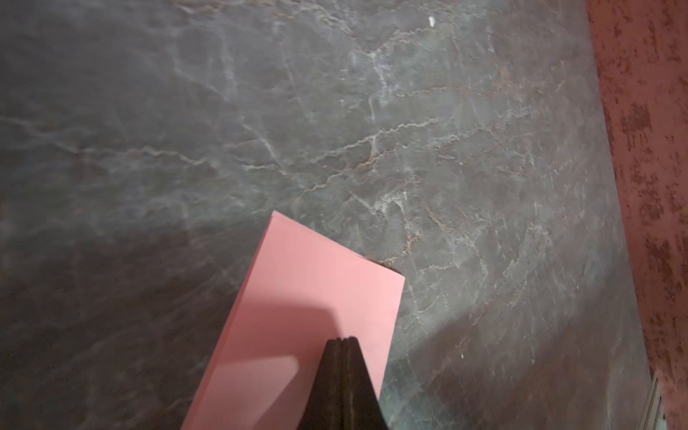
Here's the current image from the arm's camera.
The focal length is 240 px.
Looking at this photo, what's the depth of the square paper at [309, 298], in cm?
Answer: 9.6 cm
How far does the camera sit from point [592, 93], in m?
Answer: 0.380 m
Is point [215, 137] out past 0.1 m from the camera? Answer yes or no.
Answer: no
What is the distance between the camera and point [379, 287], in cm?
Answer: 11.5 cm
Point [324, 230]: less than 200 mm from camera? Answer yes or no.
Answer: yes
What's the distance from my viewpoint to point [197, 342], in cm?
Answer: 7.6 cm
